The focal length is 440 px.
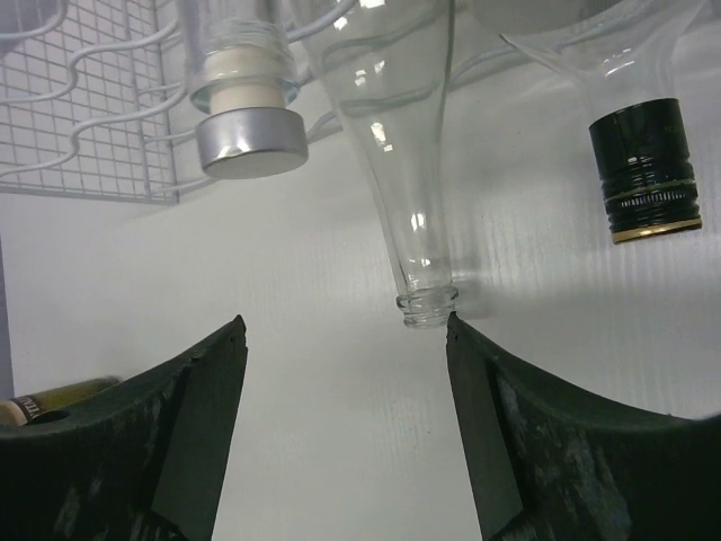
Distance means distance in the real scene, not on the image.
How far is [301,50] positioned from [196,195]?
0.14 meters

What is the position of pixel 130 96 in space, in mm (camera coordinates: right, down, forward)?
(-214, -161, 400)

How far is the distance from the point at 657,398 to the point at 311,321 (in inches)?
7.88

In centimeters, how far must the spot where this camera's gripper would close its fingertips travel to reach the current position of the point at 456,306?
11.7

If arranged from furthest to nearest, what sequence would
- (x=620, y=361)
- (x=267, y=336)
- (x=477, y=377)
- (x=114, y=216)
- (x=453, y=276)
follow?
(x=114, y=216) > (x=267, y=336) > (x=453, y=276) > (x=620, y=361) > (x=477, y=377)

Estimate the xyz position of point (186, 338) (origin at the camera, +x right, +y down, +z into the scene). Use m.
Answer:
(-0.149, 0.055, 0.371)

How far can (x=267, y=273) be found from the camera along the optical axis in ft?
1.06

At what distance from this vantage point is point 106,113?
423 mm

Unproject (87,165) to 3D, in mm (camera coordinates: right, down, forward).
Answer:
(-278, -108, 440)

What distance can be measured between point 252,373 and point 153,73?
27.1 centimetres

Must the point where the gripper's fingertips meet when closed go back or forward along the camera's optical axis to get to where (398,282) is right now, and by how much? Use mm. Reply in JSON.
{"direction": "forward", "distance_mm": 114}

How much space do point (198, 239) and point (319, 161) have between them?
0.431 ft

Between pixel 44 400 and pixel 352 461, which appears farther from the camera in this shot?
pixel 44 400

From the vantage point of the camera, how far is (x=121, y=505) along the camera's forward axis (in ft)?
0.24

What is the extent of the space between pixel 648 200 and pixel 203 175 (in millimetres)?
309

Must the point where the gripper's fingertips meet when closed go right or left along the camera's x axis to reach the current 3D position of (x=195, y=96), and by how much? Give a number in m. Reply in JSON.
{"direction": "left", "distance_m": 0.044}

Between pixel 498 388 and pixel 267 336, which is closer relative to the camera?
pixel 498 388

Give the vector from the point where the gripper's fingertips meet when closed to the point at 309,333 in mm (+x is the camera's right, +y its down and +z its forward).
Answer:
(-31, 22, 155)

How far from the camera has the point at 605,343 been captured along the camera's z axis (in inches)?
8.34

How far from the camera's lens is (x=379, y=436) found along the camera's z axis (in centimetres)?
27.8

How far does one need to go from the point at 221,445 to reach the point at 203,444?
1.5 centimetres

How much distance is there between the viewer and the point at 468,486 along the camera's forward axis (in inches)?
9.81

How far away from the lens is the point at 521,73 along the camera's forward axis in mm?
227

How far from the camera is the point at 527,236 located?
22.9 cm

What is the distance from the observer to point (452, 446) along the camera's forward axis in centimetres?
25.4

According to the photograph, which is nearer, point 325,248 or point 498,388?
point 498,388

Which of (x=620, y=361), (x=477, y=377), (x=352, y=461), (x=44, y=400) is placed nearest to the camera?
(x=477, y=377)
